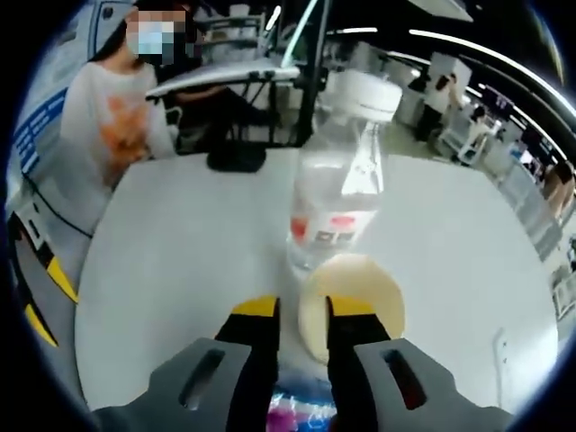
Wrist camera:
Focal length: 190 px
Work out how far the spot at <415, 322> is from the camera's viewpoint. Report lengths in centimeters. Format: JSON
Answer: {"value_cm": 15.2}
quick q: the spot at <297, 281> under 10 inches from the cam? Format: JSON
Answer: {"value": true}
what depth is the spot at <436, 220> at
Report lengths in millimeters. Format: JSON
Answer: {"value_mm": 264}
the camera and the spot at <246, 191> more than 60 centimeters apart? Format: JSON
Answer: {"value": false}
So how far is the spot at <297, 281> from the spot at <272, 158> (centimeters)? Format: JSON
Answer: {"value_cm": 21.5}
